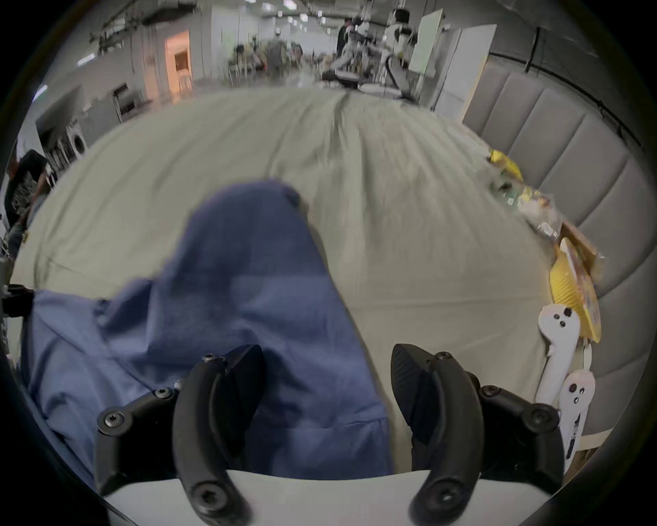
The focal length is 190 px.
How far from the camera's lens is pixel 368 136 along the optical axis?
26.7 cm

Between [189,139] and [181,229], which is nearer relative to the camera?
[181,229]

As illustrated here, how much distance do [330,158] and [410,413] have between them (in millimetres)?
248

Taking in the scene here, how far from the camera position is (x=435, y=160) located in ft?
0.849

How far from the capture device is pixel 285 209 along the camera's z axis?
0.147m

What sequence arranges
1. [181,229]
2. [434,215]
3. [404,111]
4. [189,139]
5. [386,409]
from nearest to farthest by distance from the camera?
[386,409] < [181,229] < [434,215] < [189,139] < [404,111]

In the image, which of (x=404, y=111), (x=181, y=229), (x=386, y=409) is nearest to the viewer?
(x=386, y=409)

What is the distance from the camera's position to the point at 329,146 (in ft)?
0.756

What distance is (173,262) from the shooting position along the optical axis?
0.390 ft

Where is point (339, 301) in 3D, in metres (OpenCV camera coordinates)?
(0.007, 0.024, 0.121)

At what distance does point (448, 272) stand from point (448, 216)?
3.07 inches

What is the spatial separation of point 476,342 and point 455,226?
0.122m

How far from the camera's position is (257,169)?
18.9 centimetres

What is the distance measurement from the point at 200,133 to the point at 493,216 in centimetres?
49.4

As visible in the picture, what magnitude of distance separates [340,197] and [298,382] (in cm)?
15.5

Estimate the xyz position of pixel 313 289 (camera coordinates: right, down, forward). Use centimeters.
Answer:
(-1.0, 1.7, 12.4)

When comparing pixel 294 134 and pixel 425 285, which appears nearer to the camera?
pixel 425 285

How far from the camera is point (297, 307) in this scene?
0.379ft

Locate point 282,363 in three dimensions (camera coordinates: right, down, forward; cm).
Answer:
(-2.7, 5.9, 10.3)

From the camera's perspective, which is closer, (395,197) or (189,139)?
(395,197)

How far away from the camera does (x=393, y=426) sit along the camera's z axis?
8.8 cm

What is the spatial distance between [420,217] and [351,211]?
7.3 cm

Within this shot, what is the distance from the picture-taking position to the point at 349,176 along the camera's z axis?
197 mm
